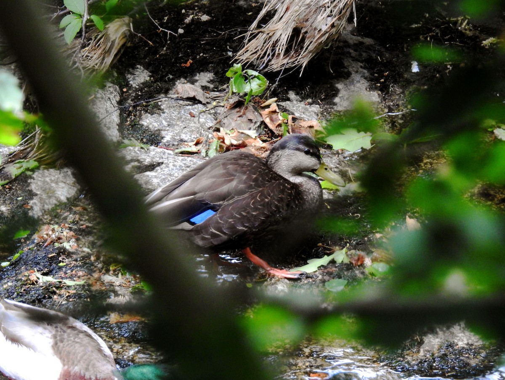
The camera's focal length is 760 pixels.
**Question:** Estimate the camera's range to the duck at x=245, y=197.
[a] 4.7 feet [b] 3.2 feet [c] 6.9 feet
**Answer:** [a] 4.7 feet

